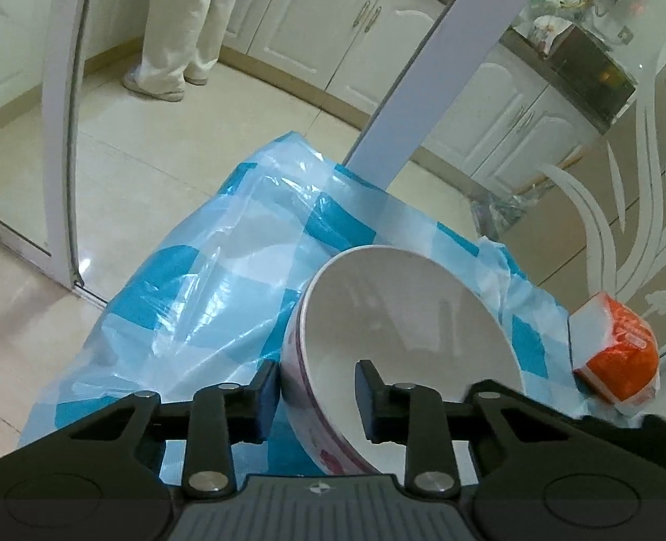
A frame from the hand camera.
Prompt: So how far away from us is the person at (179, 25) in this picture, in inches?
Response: 35

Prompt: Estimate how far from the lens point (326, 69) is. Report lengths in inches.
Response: 56

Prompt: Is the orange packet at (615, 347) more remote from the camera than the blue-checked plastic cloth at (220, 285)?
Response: Yep

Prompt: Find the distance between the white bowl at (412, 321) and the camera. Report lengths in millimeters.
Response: 189

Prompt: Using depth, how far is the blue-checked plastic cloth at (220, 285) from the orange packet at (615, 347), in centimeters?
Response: 34

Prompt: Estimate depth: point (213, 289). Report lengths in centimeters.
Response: 18

